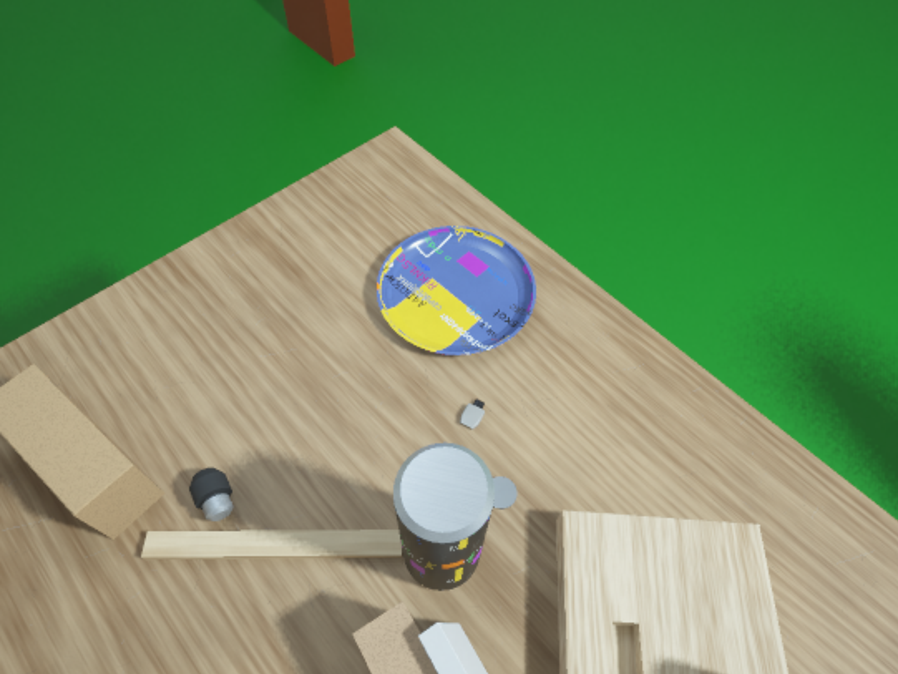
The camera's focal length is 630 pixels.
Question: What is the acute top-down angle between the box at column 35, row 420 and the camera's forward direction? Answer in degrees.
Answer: 52°

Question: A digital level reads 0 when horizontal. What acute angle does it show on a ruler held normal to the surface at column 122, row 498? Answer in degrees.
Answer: 0°

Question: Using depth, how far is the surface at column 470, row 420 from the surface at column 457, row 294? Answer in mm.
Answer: 121 mm

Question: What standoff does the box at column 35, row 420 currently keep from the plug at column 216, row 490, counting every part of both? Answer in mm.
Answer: 22 mm

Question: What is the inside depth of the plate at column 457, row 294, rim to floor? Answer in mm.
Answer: 10 mm

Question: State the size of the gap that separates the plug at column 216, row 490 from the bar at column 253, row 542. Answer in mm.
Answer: 6 mm

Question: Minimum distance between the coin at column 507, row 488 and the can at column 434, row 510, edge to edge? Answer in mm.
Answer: 21 mm

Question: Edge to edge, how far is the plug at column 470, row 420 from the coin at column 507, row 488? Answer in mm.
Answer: 41 mm

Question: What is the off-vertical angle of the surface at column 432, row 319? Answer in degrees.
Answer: 90°

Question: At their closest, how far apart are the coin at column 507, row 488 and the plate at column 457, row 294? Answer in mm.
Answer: 100 mm

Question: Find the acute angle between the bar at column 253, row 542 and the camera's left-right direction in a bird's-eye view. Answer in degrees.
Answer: 0°

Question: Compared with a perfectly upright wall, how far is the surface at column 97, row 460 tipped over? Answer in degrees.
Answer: 90°

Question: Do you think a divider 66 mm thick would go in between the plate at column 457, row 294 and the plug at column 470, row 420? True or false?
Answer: False

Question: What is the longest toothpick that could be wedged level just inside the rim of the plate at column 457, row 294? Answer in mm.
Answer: 133 mm

